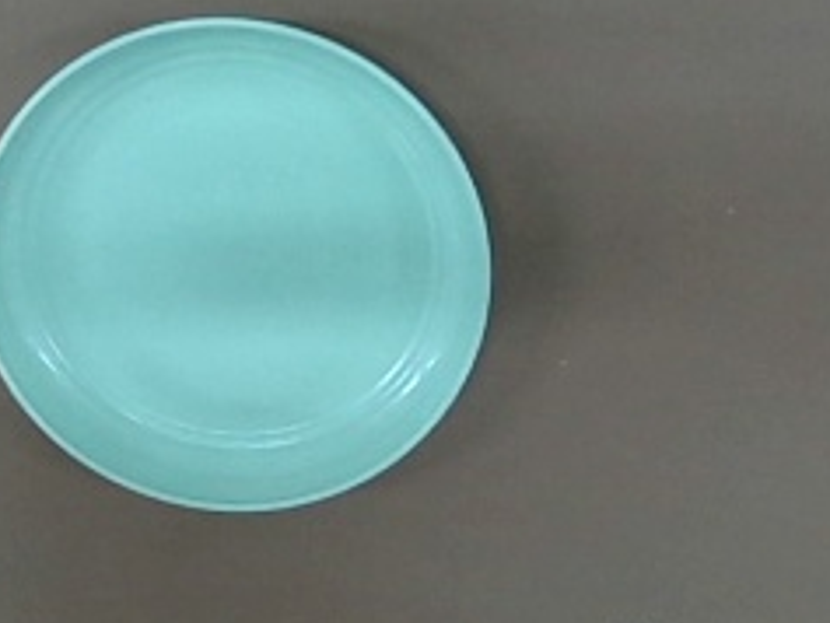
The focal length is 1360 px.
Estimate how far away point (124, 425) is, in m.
0.544
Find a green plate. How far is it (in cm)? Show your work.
Position in the image: (232, 264)
Endpoints: (49, 84), (413, 447)
Apparent size = √((413 - 49)² + (447 - 84)²) = 514 px
Real size ≈ 19.7 cm
Depth = focal length · real size / apparent size = 1360 · 19.7 / 514 = 52.1 cm
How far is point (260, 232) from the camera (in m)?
0.525
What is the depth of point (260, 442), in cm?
54.3
